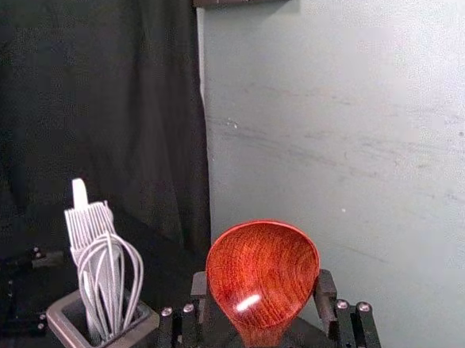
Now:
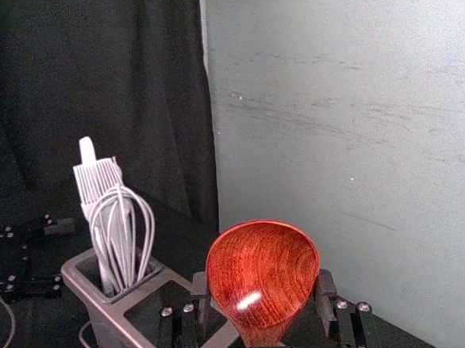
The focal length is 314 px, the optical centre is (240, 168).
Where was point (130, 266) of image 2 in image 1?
[117, 312]
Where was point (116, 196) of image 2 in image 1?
[105, 243]
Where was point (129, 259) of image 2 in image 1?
[117, 305]
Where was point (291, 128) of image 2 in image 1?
[284, 157]
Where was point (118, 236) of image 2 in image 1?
[106, 282]
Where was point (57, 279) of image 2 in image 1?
[42, 317]
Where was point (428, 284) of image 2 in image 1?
[419, 318]
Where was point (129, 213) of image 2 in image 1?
[118, 259]
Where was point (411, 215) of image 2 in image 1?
[401, 248]
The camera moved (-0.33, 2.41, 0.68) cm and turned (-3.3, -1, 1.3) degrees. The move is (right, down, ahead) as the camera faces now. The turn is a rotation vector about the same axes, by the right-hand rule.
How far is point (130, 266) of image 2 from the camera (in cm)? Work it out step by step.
Match in image 1: (117, 312)
Lens distortion: small
Without the rotation = (117, 312) rotated by (3.3, 1, -1.3) degrees = (129, 292)
Shift in y = 292 − 266 = 26 px
Pixels from centre = 292 − 168 = 124 px
Depth = (focal length × move down − pixels from centre × move ahead) / shift = (314 × 2.41 − 124 × 0.68) / 26 = (756.74 − 84.32) / 26 = 672.42 / 26 = 25.9 cm
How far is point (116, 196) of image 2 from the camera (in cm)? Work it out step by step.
Match in image 1: (105, 243)
Lens distortion: small
Without the rotation = (105, 243) rotated by (3.3, 1, -1.3) degrees = (115, 227)
Shift in y = 227 − 196 = 31 px
Pixels from centre = 227 − 168 = 59 px
Depth = (focal length × move down − pixels from centre × move ahead) / shift = (314 × 2.41 − 59 × 0.68) / 31 = (756.74 − 40.12) / 31 = 716.62 / 31 = 23.1 cm
